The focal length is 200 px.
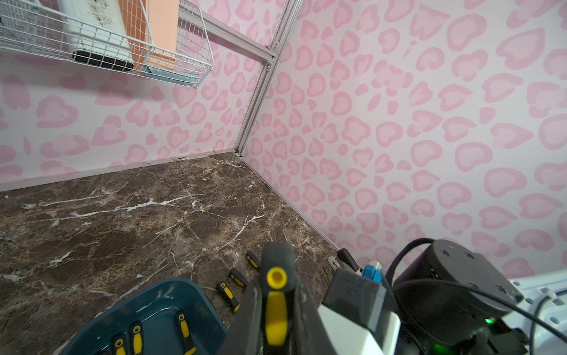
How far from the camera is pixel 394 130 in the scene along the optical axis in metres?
0.58

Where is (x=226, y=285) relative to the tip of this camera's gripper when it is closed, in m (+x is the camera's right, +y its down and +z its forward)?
(-0.100, 0.154, 0.302)

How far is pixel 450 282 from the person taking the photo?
14.1 cm

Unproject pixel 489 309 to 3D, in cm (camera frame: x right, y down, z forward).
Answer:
(14.3, 8.3, 13.3)

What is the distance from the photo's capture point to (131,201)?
1.493 feet

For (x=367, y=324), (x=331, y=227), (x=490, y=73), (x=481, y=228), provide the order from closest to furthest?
1. (x=367, y=324)
2. (x=490, y=73)
3. (x=481, y=228)
4. (x=331, y=227)

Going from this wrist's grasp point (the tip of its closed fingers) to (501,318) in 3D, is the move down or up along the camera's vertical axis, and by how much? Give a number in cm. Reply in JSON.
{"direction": "down", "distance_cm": 3.8}

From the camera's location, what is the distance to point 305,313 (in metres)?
0.06

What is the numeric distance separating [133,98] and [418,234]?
84.9cm

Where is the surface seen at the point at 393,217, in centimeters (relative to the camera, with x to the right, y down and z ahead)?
(36.9, 12.0, 63.0)

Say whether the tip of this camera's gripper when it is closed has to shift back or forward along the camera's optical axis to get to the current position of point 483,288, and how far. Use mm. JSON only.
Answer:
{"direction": "forward", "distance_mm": 46}

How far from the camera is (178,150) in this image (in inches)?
25.61

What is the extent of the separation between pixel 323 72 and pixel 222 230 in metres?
0.56

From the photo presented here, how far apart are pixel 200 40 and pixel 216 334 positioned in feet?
1.89

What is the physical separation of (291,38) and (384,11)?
0.29 m

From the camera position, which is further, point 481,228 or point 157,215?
point 481,228

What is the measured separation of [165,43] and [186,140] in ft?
1.16

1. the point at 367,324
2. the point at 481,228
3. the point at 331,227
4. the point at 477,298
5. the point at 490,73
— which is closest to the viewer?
the point at 367,324

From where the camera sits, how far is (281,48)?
708mm

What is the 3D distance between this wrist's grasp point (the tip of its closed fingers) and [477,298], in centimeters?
14.4

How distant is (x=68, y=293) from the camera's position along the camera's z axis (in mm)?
296

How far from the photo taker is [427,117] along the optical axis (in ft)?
1.75

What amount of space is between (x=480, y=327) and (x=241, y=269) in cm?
39.5

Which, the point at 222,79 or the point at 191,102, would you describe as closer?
the point at 191,102

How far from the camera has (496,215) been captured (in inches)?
19.65

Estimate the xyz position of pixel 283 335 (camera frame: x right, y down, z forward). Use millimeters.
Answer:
(2, 46, 61)

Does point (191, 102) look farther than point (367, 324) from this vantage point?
Yes
